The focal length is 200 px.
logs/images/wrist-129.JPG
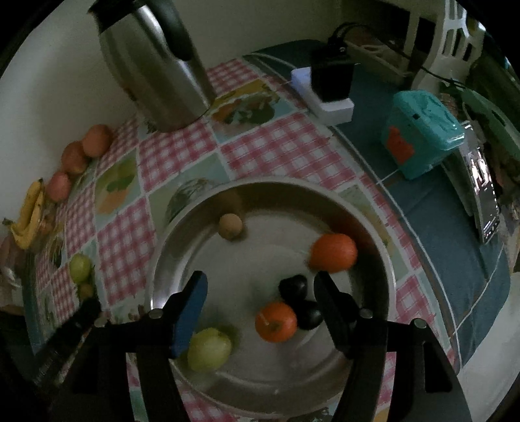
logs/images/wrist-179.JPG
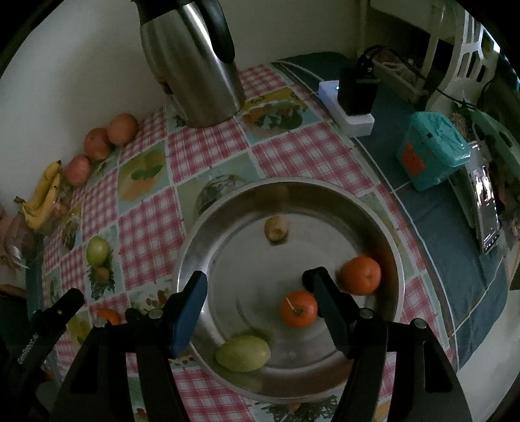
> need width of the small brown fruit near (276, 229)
2.6 cm
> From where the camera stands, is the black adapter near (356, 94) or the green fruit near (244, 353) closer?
the green fruit
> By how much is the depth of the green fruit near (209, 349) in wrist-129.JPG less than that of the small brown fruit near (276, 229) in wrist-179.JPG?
5.4 cm
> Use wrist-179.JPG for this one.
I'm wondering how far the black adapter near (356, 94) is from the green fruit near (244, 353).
31.2 cm
